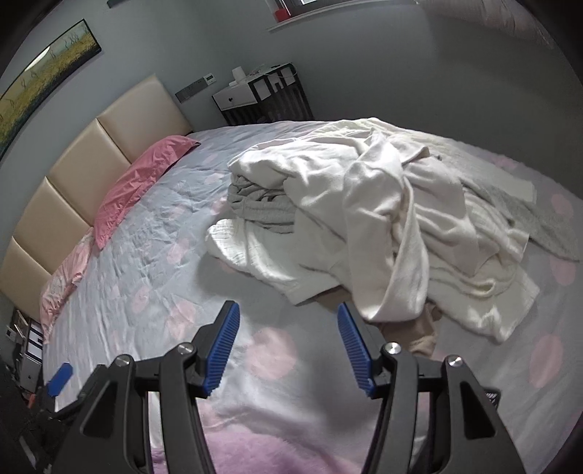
Q1. Estimate the camera's range to the spot at pixel 335,149. Answer in inches.
A1. about 12.4 in

Q2. Are the camera and the spot at pixel 332,195 separated by more than 15 in? Yes or no?
A2. no

Q3. Quick check: how far is the spot at pixel 332,195 from the spot at pixel 341,260? Answer in inches.
A3. about 3.0 in

Q4. Need to know how much deeper the spot at pixel 422,395 is than the spot at pixel 375,395. Answer in inches.
A4. about 3.9 in

Q5. Is the spot at pixel 381,305 in excess of 4 in from the lens? Yes or no?
A5. yes

Q6. Depth estimate for the spot at pixel 304,375, please. Answer in inches.
A6. about 8.8 in

